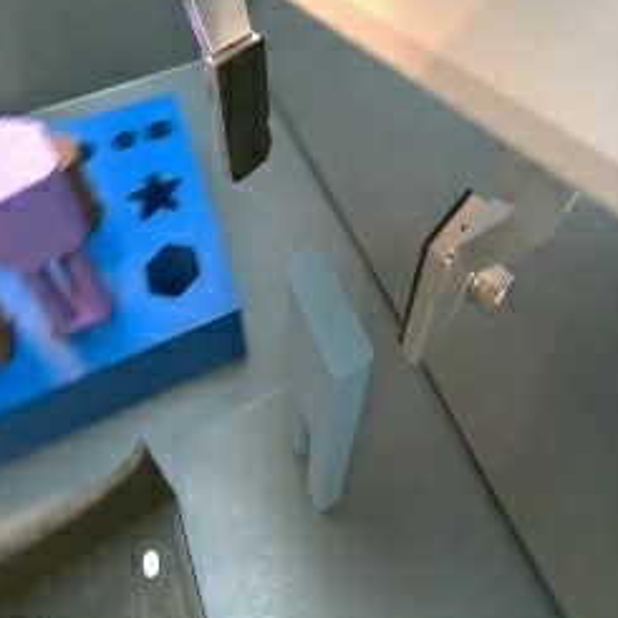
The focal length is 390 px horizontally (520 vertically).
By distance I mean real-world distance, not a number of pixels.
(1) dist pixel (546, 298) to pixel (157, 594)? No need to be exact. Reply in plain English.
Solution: A string stretched from pixel (546, 298) to pixel (157, 594) would measure 30 cm.
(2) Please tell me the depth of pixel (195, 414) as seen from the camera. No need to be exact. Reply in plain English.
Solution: The z-distance from the camera to pixel (195, 414) is 31 cm.
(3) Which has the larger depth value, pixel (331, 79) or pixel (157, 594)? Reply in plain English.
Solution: Checking pixel (331, 79) against pixel (157, 594), the farther from the camera turns out to be pixel (331, 79).
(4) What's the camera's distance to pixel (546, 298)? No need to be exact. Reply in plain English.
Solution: The camera is separated from pixel (546, 298) by 27 cm.
